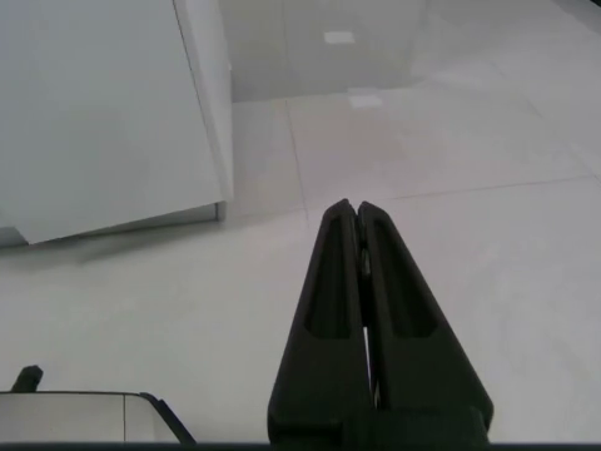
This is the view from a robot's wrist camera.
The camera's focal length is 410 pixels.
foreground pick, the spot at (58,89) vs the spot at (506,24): the spot at (58,89)
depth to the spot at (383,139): 108.8 cm
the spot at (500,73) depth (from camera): 125.2 cm
